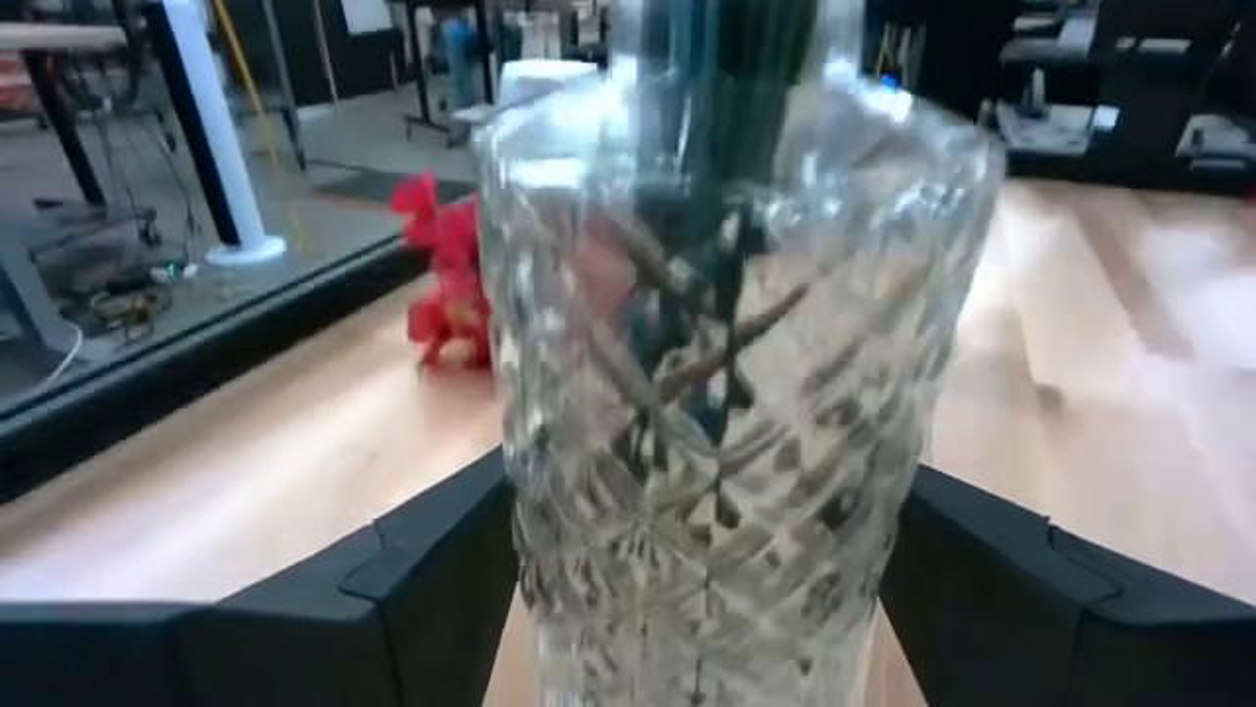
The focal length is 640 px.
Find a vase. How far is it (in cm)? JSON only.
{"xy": [738, 199], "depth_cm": 5.5}
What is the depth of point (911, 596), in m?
0.087
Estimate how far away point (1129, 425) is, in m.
0.212
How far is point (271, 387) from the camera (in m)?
0.233
